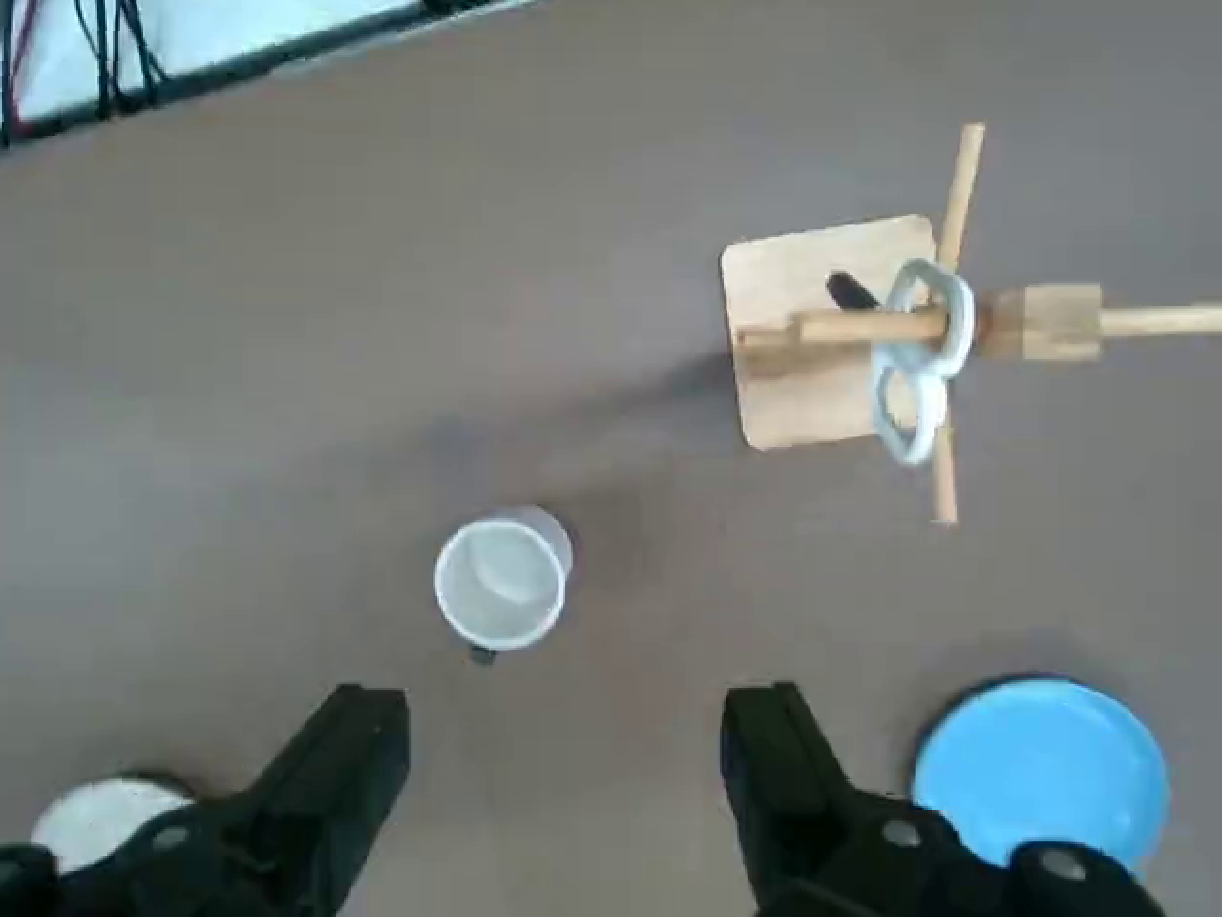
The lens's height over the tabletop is 59.5 centimeters.
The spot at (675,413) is 0.0 centimeters above the tabletop.
